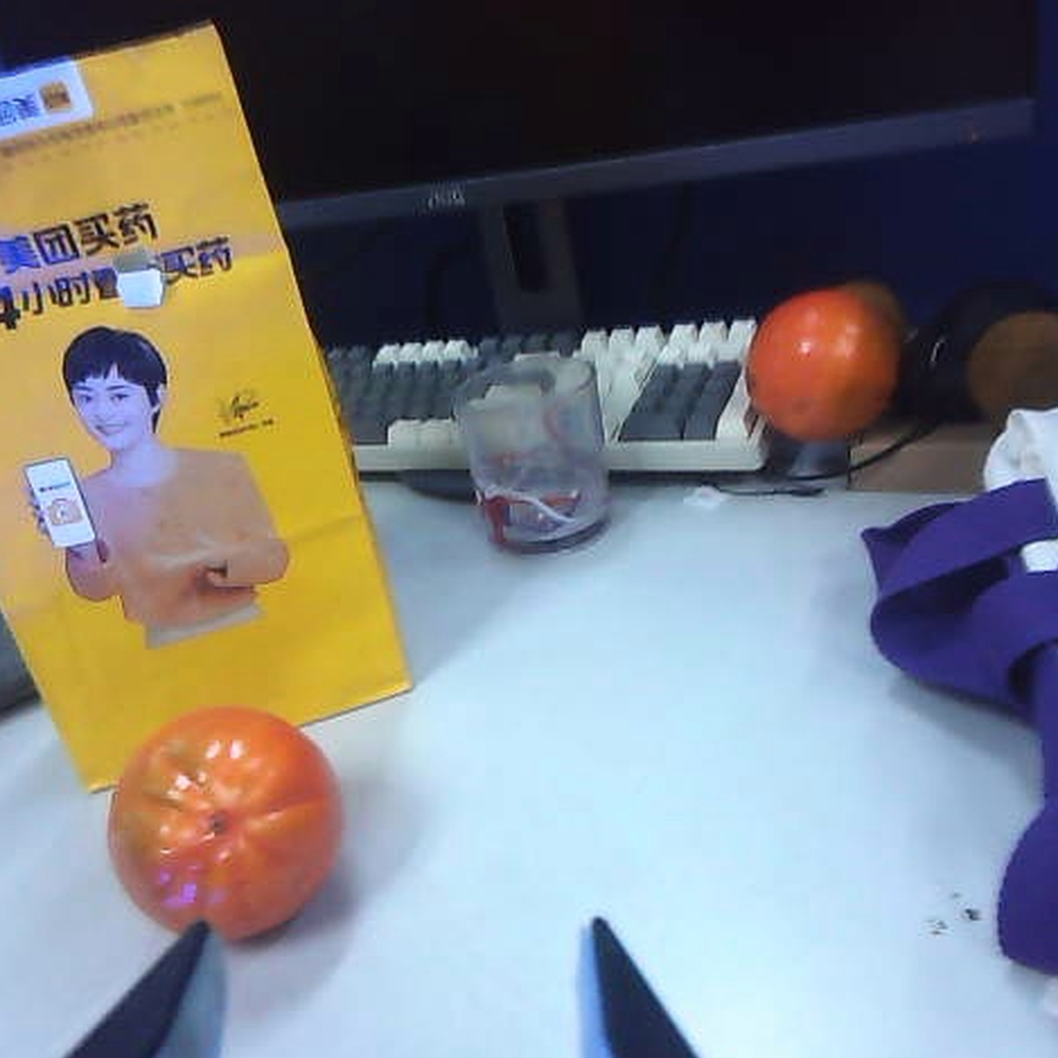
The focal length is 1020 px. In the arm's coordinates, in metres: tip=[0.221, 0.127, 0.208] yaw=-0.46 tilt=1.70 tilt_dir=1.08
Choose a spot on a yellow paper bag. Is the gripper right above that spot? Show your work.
Yellow paper bag: pixel (147, 472)
Spot straight below the gripper: below the picture
Error right in the picture ≈ -0.144 m
Error up in the picture ≈ 0.304 m
Picture right, in the arm's axes = (cos(yaw), sin(yaw)) = (cos(-0.46), sin(-0.46)) = (0.896, -0.444)
Picture up, in the arm's axes = (-sin(yaw), cos(yaw)) = (0.444, 0.896)
Move = error right × picture right + error up × picture up = -0.144 × (0.896, -0.444) + 0.304 × (0.444, 0.896) = (0.006, 0.336) m
Goal = tip + move = (0.221, 0.127) + (0.006, 0.336) = (0.227, 0.463) m
Length of the move = √(0.006² + 0.336²) = 0.336 m
Lined up (within 0.02 m)? 0.336 ≥ 0.02, so no
